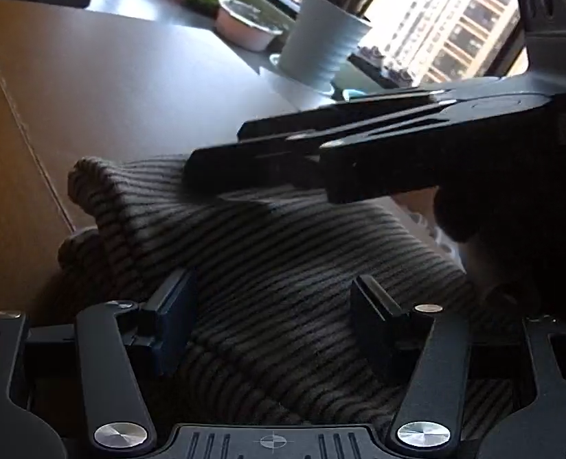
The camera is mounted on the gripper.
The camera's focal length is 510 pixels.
camera range to pixel [46, 22]:
351mm.
nearer the camera, pixel [509, 169] or pixel [443, 53]:
Pixel [509, 169].
pixel [62, 82] depth estimate:
301mm.
foreground pick, pixel [338, 7] vs pixel [5, 361]:
Pixel [5, 361].
pixel [5, 361] / pixel [509, 169] distance:
153mm.
pixel [270, 106] camera depth:
440mm.
pixel [270, 106]–pixel [46, 22] distance:
205mm.
